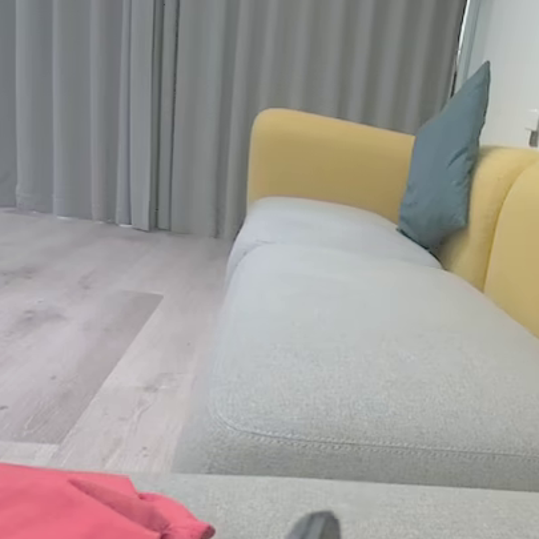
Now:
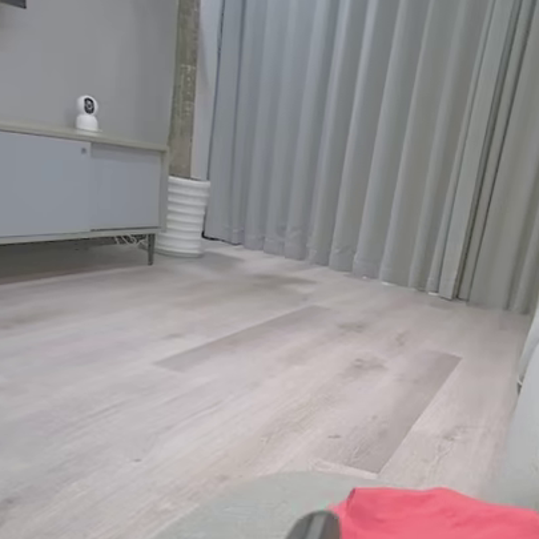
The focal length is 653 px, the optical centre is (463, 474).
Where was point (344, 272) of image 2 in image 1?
[5, 207]
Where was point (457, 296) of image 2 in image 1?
[155, 226]
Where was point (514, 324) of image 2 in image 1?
[223, 252]
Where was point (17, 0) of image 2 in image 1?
out of view
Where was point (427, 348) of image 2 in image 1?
[121, 288]
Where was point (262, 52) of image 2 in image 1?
out of view
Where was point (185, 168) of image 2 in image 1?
out of view
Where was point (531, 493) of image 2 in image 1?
[202, 440]
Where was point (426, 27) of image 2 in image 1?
out of view
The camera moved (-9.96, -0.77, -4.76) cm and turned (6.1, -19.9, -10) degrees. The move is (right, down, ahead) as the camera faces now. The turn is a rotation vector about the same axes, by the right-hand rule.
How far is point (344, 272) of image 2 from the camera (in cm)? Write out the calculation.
In image 1: (5, 207)
Lens distortion: too large to triangulate
Depth by eye ≈ 381.5 cm
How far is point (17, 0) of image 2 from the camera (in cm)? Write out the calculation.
In image 1: out of view, so can't triangulate
Depth by eye ≈ 212.4 cm
